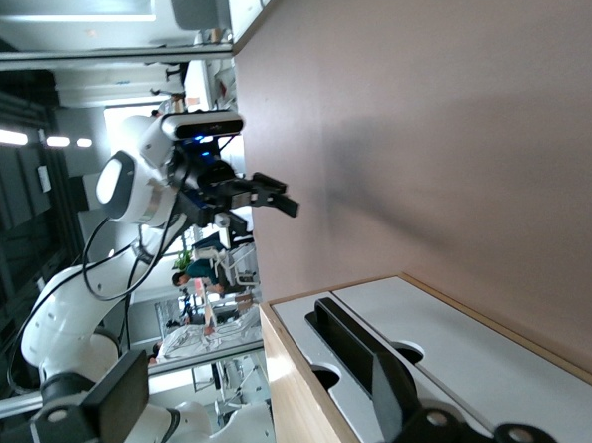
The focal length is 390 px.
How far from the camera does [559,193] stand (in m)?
0.30

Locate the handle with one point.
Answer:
[351, 343]

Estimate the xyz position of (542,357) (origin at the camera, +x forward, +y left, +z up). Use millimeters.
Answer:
(327, -208, -115)

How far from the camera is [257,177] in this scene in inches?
22.38

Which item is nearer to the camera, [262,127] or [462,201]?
[462,201]

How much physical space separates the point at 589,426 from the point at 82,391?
28.93 inches

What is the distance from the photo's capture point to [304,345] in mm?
376

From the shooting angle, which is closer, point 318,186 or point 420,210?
point 420,210

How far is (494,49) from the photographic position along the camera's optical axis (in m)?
0.34

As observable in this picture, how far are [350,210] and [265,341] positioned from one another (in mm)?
282

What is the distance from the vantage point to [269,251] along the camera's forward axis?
4.321 feet

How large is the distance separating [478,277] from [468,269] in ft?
0.05

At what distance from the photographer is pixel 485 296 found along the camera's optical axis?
396 millimetres

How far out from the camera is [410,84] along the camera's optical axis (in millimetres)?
455

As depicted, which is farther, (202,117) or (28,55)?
(28,55)

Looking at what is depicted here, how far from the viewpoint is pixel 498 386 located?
293 mm

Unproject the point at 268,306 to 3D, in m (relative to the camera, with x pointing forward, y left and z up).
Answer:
(0.469, 0.034, -0.104)

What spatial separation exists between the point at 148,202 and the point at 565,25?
519mm
